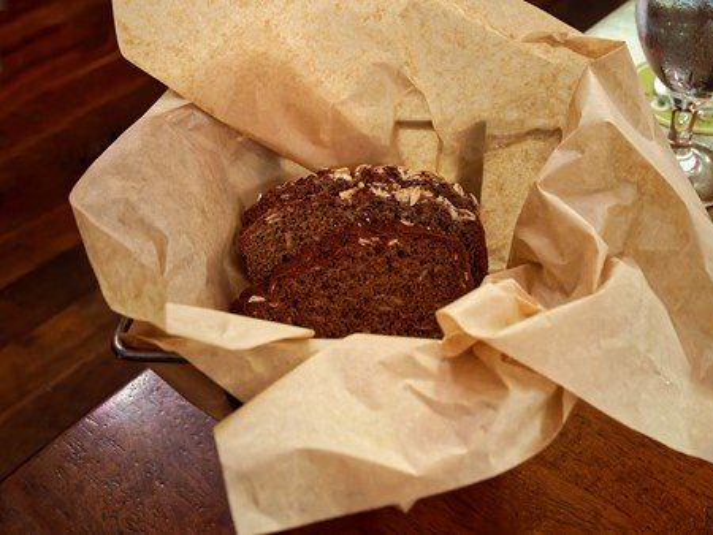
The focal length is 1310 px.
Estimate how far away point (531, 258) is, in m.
0.56
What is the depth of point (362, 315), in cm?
59.1
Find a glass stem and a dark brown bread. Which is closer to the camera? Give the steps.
Glass stem: pixel (683, 132), depth ~ 72.3 cm
Dark brown bread: pixel (349, 208), depth ~ 60.2 cm
Comparison: 60.2 < 72.3
Closer: dark brown bread
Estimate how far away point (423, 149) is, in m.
0.65
